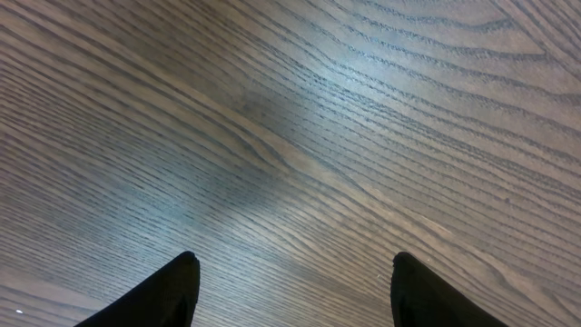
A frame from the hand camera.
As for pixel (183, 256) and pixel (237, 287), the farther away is pixel (237, 287).
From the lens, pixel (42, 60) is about 148 millimetres away.
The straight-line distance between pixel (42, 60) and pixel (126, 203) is 87 millimetres.
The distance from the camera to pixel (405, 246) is 207 millimetres.
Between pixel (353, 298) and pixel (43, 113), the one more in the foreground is pixel (43, 113).
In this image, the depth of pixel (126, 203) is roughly 178 millimetres.
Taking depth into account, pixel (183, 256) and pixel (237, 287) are 132 millimetres apart.
